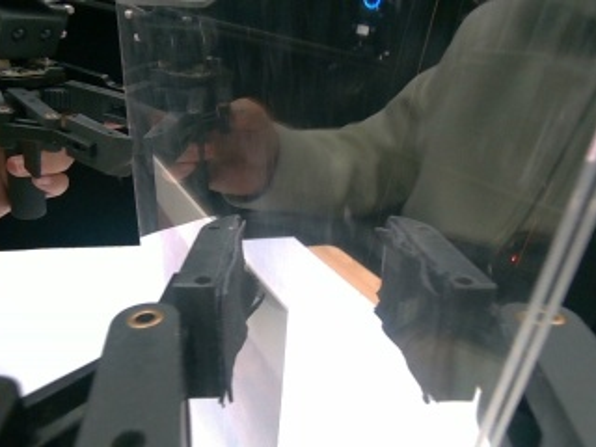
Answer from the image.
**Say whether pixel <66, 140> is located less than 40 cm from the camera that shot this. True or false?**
True.

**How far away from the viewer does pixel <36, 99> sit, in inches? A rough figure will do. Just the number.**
9

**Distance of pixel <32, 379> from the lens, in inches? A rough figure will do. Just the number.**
13

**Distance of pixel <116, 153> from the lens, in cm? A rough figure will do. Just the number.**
22

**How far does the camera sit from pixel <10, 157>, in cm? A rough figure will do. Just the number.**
26

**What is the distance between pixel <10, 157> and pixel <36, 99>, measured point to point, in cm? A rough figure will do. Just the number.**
6

